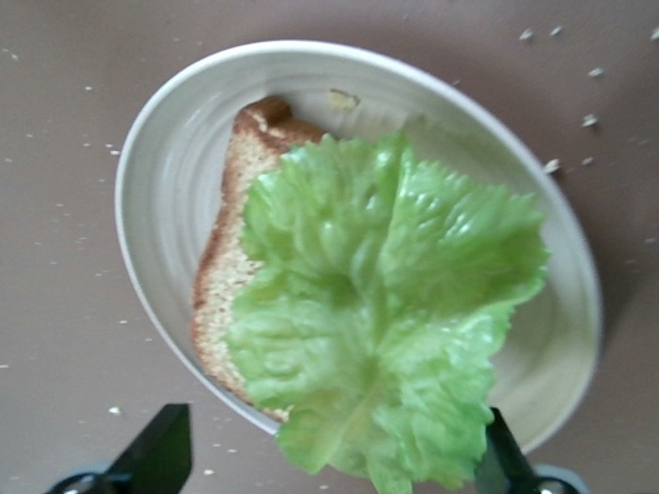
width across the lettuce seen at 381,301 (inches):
2.5
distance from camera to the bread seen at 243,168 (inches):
7.2
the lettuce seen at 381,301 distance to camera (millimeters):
126
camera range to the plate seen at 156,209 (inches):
8.6
